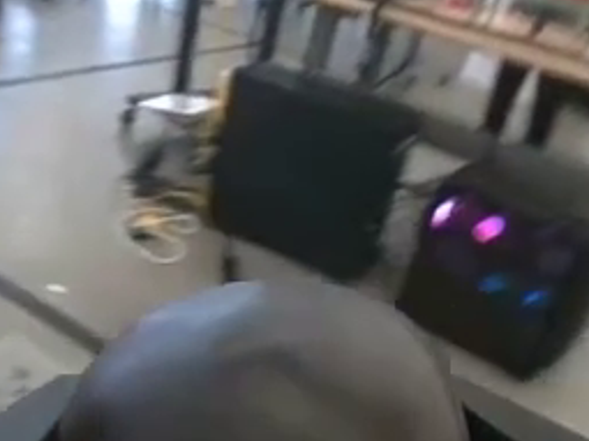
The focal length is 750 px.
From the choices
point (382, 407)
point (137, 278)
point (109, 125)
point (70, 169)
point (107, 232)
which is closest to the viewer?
point (382, 407)

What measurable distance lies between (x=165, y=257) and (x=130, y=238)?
140 millimetres

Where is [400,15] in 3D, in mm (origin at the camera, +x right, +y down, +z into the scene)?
(323, -644, 2470)

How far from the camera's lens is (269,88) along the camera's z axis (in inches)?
91.18

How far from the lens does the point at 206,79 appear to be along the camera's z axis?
143.09 inches

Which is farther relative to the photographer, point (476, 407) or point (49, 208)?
point (49, 208)

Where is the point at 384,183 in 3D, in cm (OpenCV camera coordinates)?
(25.5, -10.5, 226.3)

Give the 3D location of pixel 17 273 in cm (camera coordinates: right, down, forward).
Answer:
(-79.5, 15.1, 205.8)

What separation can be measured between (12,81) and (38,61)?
13.41 inches

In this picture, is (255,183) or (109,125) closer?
(255,183)

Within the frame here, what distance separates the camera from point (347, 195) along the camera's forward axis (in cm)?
231.0

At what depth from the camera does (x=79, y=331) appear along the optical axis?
189.8cm

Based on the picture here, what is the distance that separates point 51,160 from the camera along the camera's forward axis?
2778 mm

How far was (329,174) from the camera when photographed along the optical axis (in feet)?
7.59

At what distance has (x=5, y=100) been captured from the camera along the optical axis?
10.544 ft

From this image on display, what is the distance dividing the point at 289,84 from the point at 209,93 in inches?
39.39

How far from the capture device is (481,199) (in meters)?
2.22

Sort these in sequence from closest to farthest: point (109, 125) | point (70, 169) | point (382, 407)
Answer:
point (382, 407)
point (70, 169)
point (109, 125)

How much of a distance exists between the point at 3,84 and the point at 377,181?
2.02 meters

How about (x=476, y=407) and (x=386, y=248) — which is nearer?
(x=476, y=407)

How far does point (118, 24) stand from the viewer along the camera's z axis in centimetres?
466.2

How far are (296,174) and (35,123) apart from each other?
1320 mm

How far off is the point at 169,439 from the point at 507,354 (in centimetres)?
232.3
